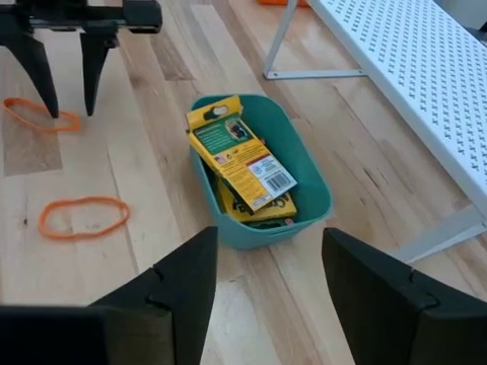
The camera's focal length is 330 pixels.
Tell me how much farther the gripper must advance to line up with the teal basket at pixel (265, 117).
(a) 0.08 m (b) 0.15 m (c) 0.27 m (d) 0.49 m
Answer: (c)
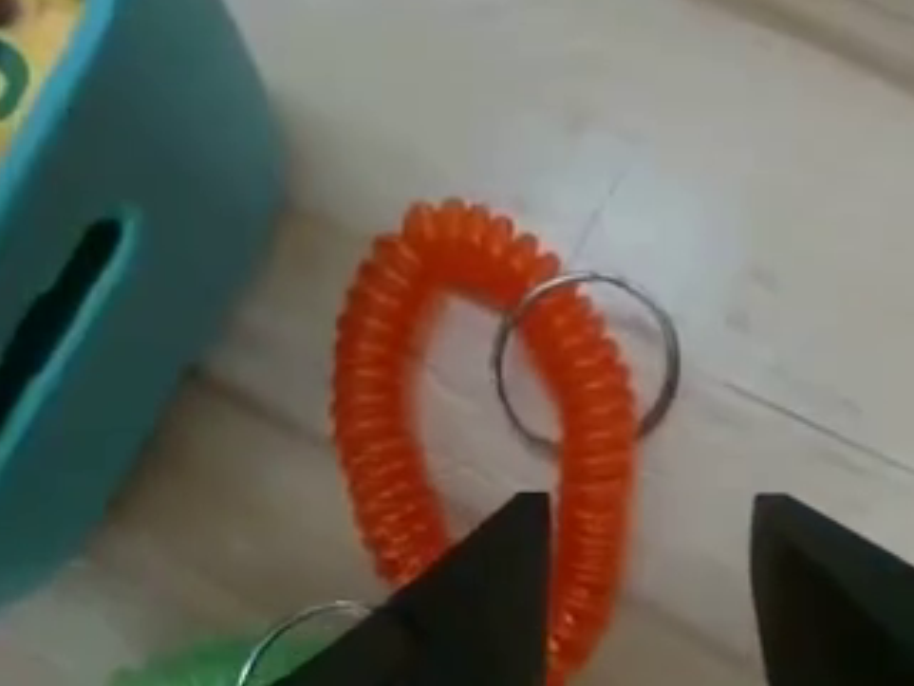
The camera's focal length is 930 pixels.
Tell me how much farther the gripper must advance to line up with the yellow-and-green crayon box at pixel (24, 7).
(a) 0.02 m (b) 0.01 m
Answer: (a)
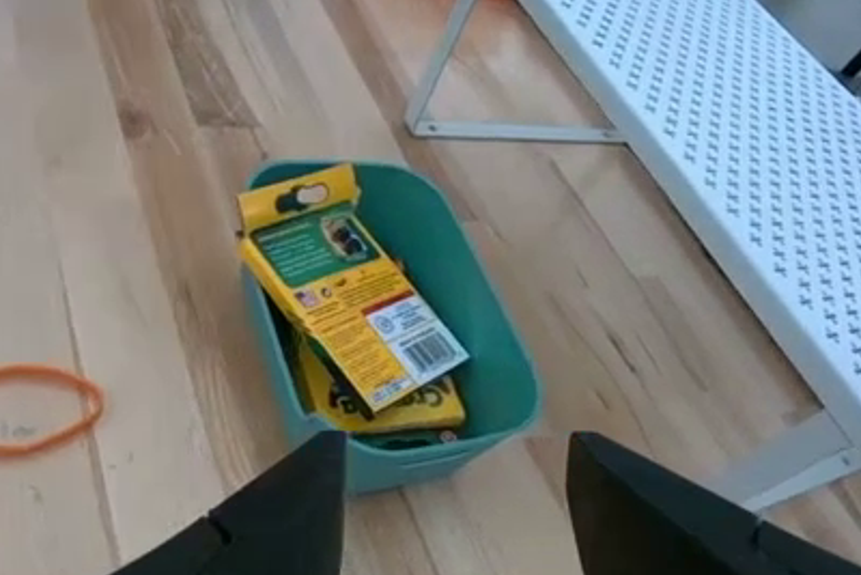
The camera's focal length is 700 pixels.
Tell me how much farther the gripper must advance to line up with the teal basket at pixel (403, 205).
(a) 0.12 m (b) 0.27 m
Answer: (b)
